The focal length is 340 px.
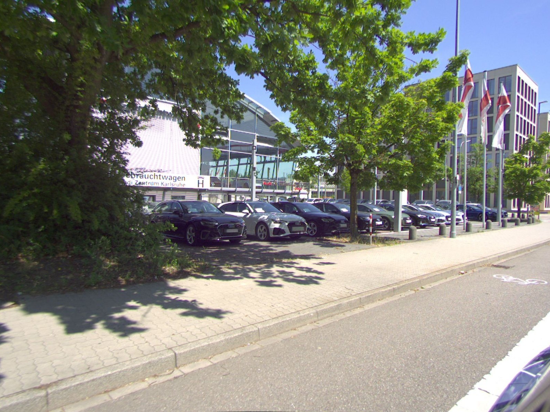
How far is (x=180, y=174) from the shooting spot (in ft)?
83.7

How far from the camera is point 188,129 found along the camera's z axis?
1098 centimetres

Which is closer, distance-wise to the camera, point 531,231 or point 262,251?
point 262,251

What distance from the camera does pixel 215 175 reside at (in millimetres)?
27719

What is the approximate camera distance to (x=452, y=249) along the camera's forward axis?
10251mm

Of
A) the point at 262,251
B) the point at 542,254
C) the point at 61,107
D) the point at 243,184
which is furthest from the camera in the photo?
the point at 243,184

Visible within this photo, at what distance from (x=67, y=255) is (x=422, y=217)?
1792 centimetres

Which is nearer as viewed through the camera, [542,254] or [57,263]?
[57,263]

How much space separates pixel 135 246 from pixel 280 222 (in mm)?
6063

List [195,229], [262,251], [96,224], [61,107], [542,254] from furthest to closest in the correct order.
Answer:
[542,254], [195,229], [262,251], [61,107], [96,224]

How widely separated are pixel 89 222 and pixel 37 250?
2.81 feet

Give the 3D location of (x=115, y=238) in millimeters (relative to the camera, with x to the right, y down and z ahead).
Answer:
(-2872, 565, 6007)

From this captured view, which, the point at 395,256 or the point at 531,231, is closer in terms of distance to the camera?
the point at 395,256

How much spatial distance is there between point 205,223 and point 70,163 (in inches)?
192

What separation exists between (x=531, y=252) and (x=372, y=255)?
6316 millimetres

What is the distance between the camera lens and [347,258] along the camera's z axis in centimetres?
814

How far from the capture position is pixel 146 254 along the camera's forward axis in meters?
6.09

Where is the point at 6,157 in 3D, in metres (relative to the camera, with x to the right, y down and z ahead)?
(-4.32, -0.75, 5.25)

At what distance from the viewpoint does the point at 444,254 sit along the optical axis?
9186 mm

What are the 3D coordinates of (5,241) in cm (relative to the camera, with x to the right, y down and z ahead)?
(-432, 55, 526)

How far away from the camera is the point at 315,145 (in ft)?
36.9

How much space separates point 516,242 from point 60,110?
14.8m

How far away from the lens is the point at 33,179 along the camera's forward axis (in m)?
5.15
